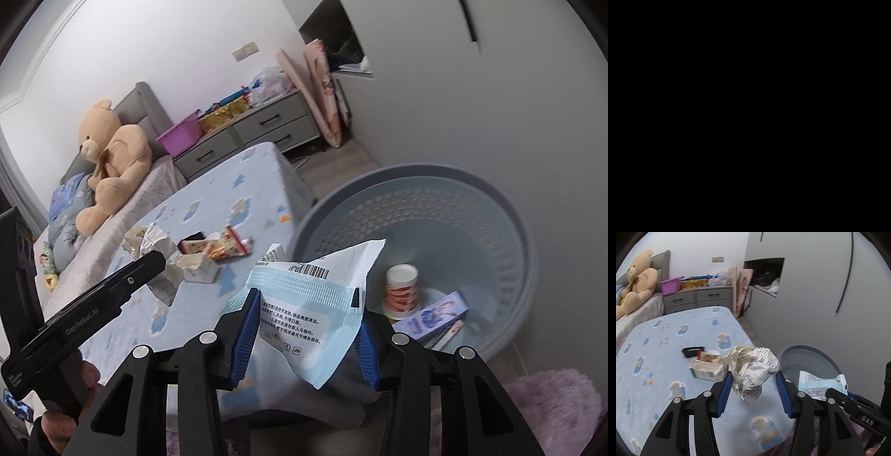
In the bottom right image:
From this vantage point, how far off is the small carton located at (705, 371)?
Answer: It's about 8.2 in away.
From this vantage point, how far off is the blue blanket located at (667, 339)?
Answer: It's about 12.1 in away.
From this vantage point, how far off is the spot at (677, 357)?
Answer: It's about 10.2 in away.
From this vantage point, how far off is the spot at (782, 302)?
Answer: It's about 28.0 in away.
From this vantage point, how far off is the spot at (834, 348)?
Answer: It's about 15.9 in away.
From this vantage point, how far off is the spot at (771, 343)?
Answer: It's about 37.6 in away.
